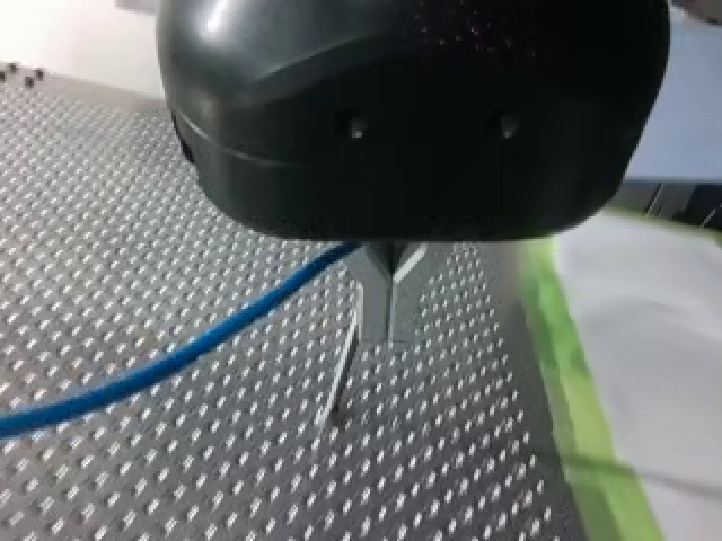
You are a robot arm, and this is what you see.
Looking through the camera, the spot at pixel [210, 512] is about 34.5 centimetres away.
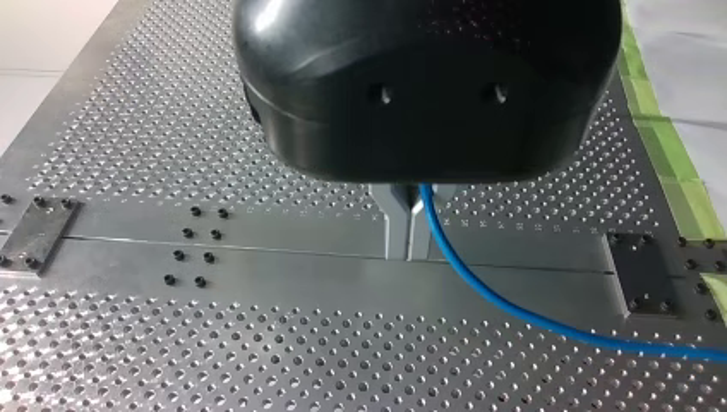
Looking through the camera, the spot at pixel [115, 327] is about 48.3 centimetres away.
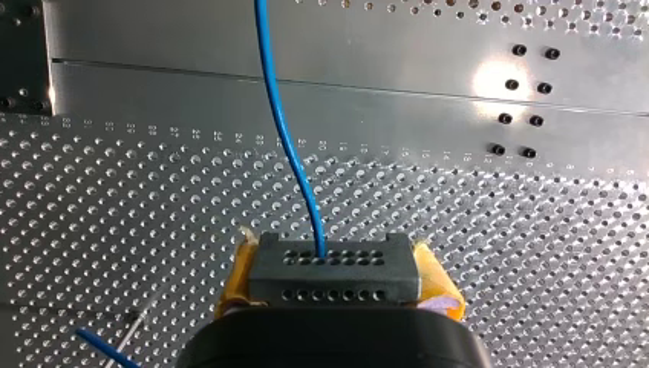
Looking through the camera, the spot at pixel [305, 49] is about 41.2 centimetres away.
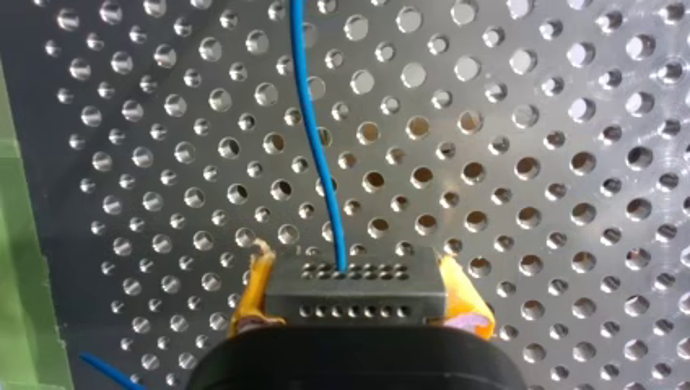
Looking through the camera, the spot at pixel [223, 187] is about 21.4 centimetres away.
